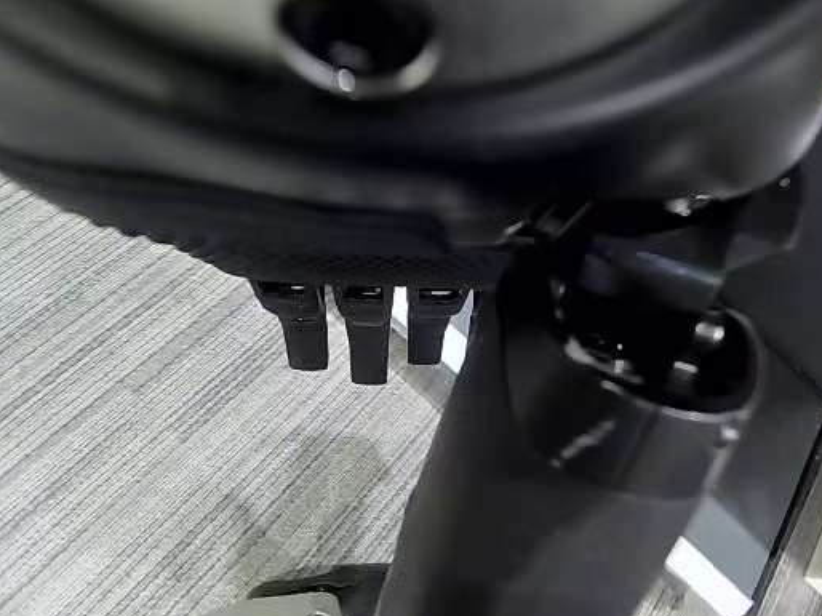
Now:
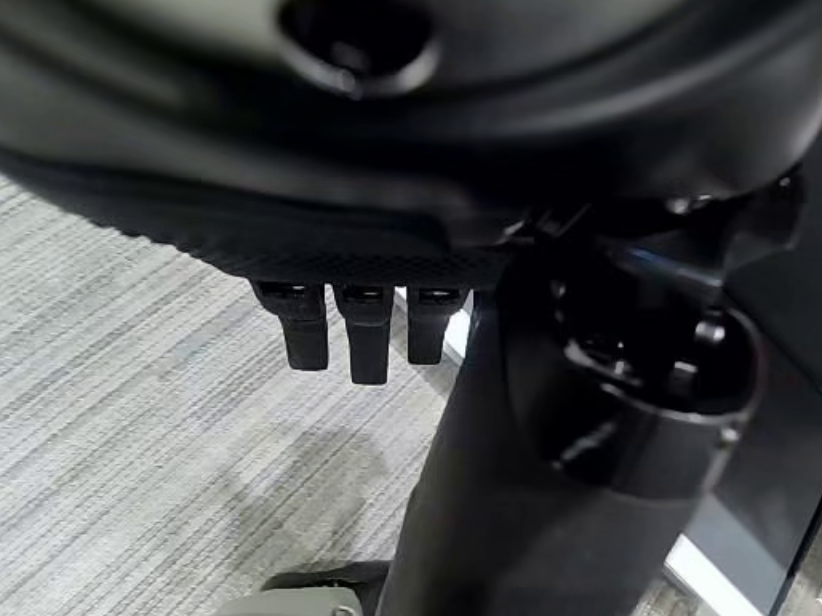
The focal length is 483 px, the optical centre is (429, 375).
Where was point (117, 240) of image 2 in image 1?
[84, 255]
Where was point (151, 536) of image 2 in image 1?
[131, 552]
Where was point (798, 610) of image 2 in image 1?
[785, 589]
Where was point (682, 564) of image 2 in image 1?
hidden
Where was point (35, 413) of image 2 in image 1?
[8, 434]
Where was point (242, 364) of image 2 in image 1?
[217, 373]
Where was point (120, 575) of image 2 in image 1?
[102, 592]
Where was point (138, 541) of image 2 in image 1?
[118, 557]
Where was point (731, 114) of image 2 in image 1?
on the gripper
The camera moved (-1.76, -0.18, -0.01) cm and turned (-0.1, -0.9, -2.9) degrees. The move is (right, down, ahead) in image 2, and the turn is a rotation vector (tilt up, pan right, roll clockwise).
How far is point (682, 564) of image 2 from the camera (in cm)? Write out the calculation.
In image 1: hidden, so can't triangulate
Depth ≈ 48.6 cm
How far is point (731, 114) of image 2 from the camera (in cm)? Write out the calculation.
In image 1: it moves with the camera, so can't triangulate
Depth ≈ 4.2 cm
